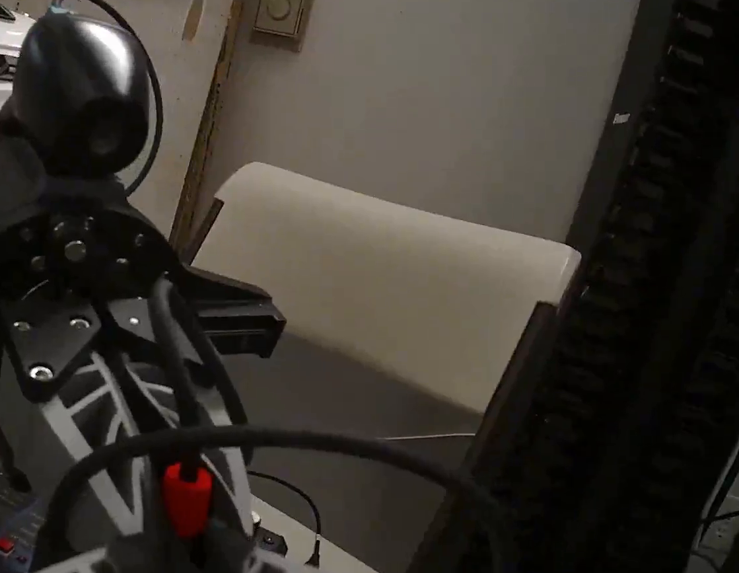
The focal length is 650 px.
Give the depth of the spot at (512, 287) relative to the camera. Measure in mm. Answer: 764 millimetres.
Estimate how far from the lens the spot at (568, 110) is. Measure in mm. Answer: 1090 millimetres.
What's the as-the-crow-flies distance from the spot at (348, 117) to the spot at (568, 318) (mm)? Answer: 466 millimetres.
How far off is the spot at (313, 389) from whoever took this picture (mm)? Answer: 1161 millimetres.
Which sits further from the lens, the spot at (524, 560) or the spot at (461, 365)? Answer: The spot at (524, 560).
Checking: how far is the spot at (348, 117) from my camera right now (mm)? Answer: 1083 millimetres.
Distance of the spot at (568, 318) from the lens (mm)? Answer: 1062 millimetres.
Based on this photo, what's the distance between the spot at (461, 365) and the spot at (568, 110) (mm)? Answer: 530 millimetres.
